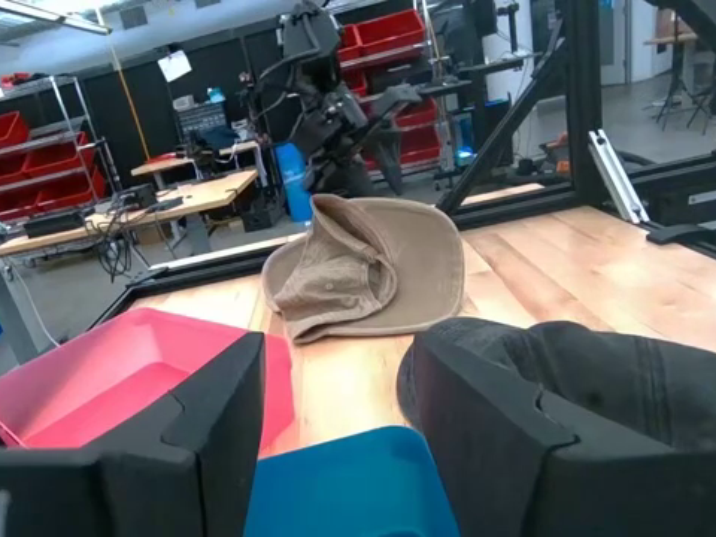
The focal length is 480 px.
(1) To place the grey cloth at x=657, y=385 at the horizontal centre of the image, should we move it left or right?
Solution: Left
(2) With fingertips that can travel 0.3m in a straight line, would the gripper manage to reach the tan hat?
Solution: No
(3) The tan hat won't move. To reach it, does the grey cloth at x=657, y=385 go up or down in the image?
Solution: Up
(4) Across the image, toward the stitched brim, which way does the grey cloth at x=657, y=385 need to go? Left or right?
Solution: Left
